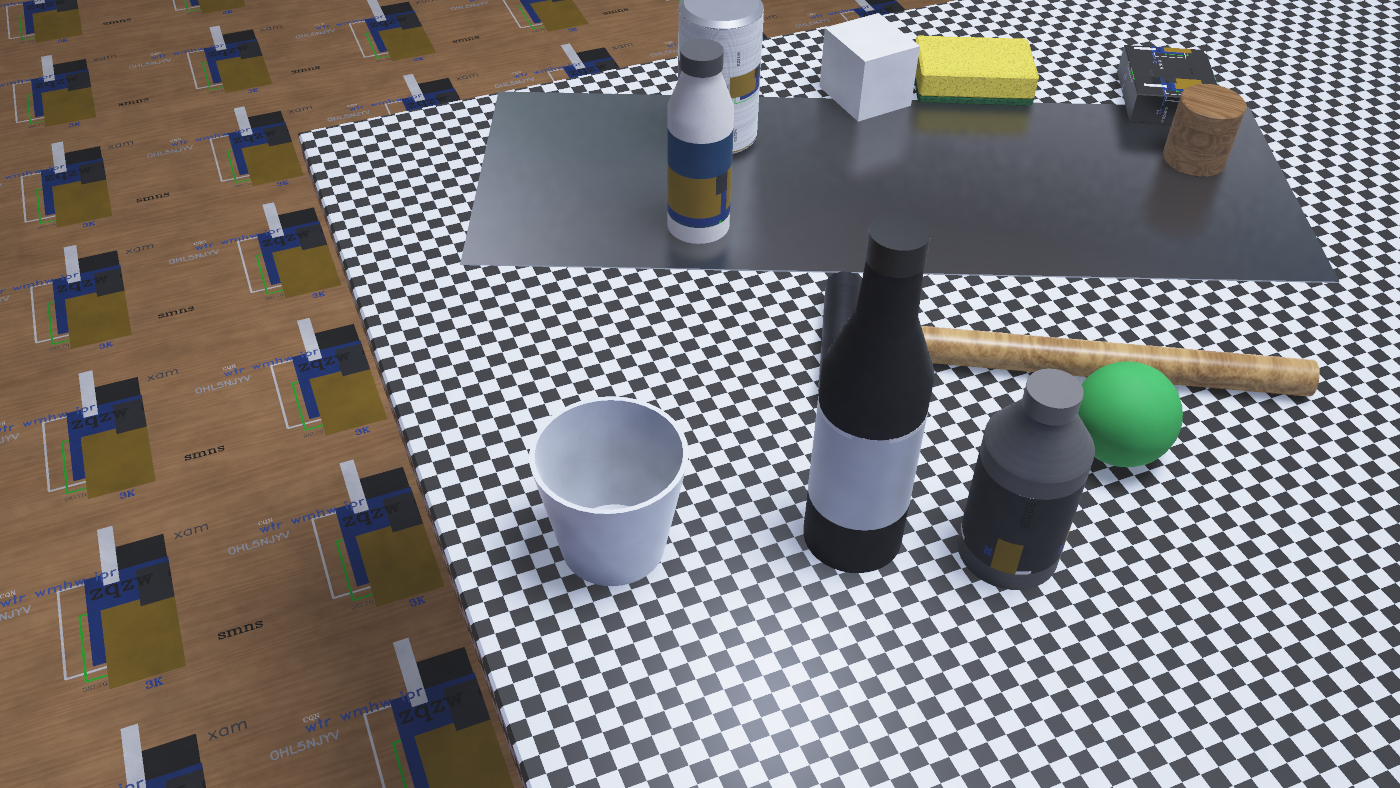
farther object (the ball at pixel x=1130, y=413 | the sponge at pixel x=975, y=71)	The sponge
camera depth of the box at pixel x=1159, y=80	1117 mm
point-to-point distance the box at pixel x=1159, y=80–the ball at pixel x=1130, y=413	446 mm
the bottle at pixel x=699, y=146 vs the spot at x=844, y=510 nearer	The spot at x=844, y=510
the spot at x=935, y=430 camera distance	860 mm
